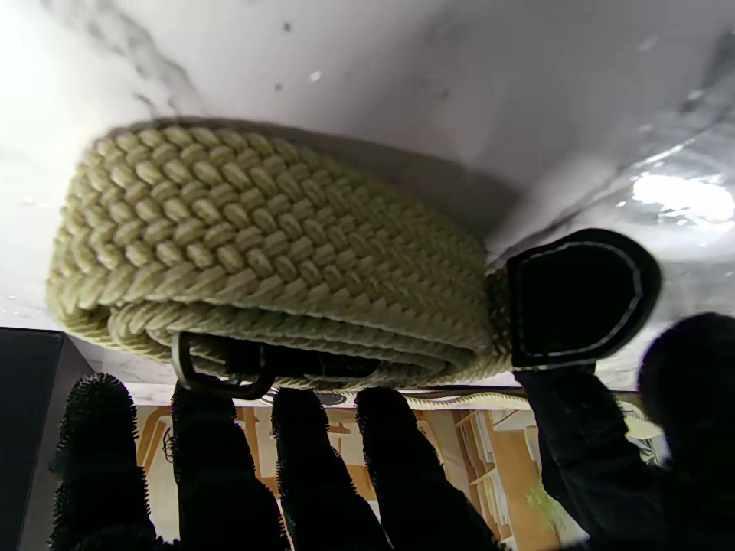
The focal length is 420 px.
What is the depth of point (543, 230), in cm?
11.4
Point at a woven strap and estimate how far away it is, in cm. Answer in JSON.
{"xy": [232, 238], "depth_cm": 6.2}
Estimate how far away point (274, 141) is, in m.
0.069
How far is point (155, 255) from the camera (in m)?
0.062
